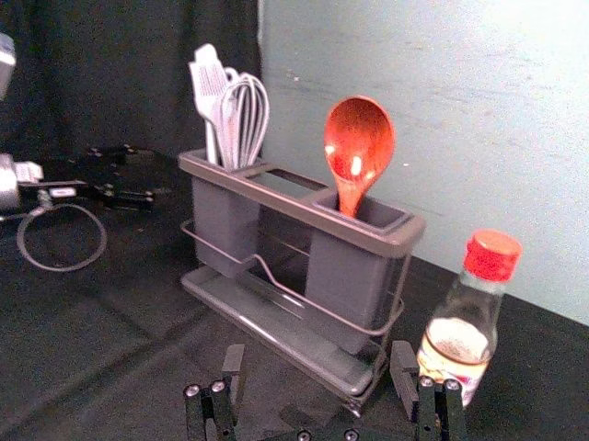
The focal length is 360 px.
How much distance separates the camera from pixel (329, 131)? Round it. Approximately 0.30 m.
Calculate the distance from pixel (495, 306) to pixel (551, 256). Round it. Approximately 0.59 m.
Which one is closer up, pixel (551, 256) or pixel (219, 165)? Pixel (219, 165).
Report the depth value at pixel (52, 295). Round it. Approximately 0.39 m.
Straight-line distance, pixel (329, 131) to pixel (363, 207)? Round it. Approximately 0.07 m.
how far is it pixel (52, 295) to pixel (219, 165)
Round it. Approximately 0.23 m.
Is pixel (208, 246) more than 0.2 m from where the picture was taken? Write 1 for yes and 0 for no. 1
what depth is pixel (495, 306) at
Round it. Approximately 0.24 m.
